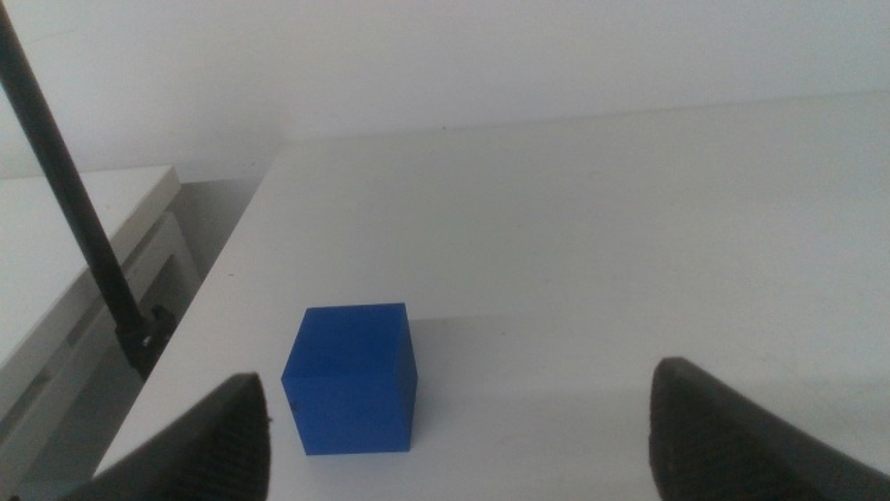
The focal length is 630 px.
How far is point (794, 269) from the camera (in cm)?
36.9
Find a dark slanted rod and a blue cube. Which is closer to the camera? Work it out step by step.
Dark slanted rod: pixel (70, 196), depth ~ 39.6 cm
Blue cube: pixel (351, 379), depth ~ 25.2 cm
Compare the depths: 25.2 < 39.6
Answer: blue cube
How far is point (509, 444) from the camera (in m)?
0.281
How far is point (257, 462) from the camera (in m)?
0.113
